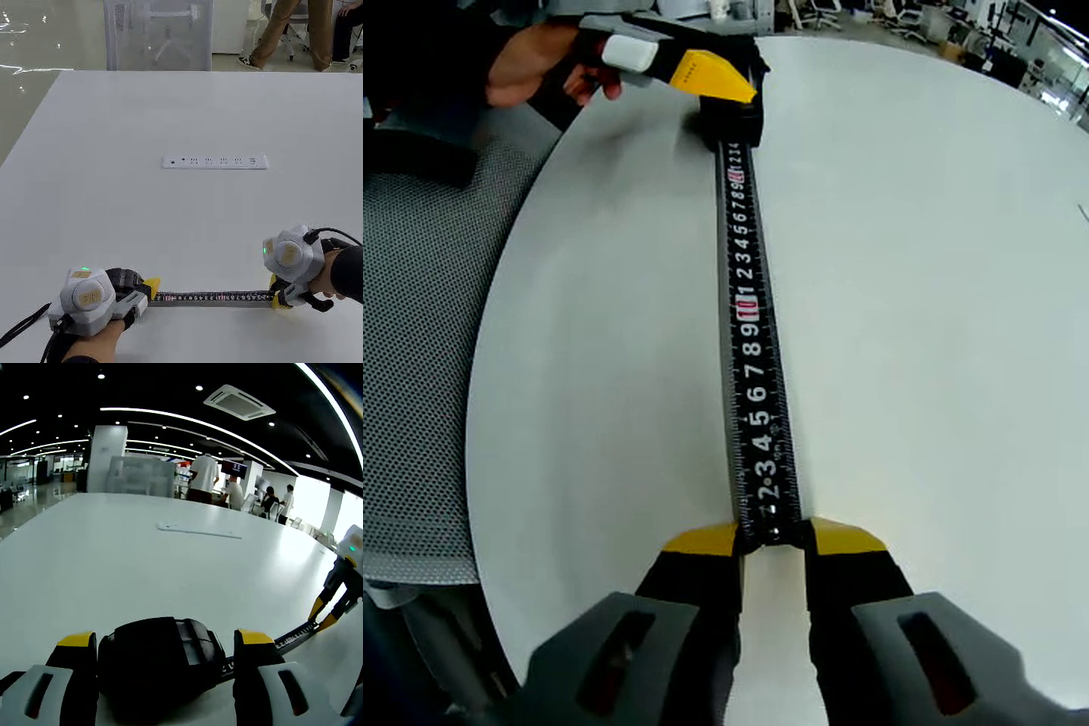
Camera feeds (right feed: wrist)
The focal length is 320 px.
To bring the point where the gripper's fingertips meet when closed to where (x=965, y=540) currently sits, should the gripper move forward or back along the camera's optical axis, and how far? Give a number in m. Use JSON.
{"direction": "back", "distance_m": 0.019}

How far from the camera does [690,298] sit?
0.531ft

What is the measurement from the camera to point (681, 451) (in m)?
0.14

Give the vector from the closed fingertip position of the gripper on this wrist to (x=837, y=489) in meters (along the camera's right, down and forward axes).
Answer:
(0.027, -0.012, 0.001)

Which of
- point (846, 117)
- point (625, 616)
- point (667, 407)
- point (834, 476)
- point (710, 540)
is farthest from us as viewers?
point (846, 117)

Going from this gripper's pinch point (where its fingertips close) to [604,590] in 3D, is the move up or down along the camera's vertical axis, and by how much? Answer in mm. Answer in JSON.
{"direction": "down", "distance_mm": 44}

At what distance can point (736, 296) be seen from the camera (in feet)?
0.47

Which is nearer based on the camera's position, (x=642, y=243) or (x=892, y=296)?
(x=892, y=296)

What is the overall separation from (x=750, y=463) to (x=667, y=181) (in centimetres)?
19.1

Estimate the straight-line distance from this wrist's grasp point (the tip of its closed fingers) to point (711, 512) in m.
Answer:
0.03

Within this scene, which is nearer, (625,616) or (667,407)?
(625,616)

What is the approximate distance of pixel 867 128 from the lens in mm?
199

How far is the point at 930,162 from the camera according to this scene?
0.18m

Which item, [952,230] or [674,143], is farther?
[674,143]

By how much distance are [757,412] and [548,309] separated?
0.470 feet

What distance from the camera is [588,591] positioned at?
0.12m

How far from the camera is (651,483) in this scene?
13.5cm

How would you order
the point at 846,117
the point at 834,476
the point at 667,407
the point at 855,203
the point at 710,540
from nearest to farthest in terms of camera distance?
the point at 710,540 → the point at 834,476 → the point at 667,407 → the point at 855,203 → the point at 846,117

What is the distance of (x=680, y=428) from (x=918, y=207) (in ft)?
0.65

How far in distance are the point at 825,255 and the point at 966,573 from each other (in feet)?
0.60

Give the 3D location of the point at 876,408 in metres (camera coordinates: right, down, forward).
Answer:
(0.067, 0.021, 0.131)

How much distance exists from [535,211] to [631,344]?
17.8cm

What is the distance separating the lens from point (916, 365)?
0.13m

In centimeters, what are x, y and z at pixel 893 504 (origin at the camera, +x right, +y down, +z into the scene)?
(7.2, 6.2, 11.7)

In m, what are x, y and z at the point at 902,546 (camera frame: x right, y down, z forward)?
(0.076, 0.082, 0.109)

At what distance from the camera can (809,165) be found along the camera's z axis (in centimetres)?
18.6

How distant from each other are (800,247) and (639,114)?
0.25m
